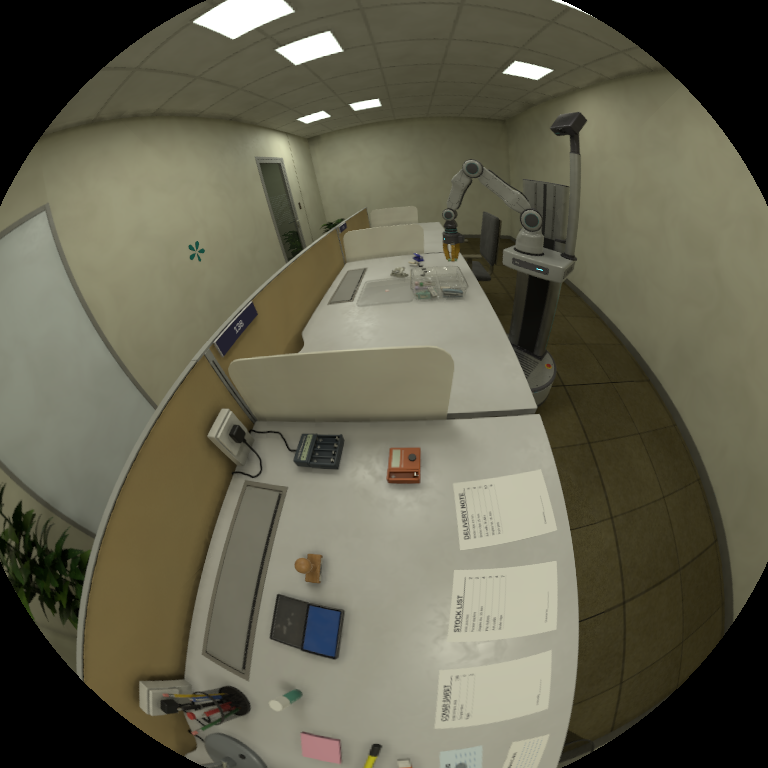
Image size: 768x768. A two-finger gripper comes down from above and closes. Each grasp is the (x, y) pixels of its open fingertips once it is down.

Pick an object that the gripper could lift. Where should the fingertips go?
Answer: [[384, 467], [424, 466]]

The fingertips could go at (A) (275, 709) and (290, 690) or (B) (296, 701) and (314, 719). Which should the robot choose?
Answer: A

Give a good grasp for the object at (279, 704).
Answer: [[275, 692], [293, 709]]

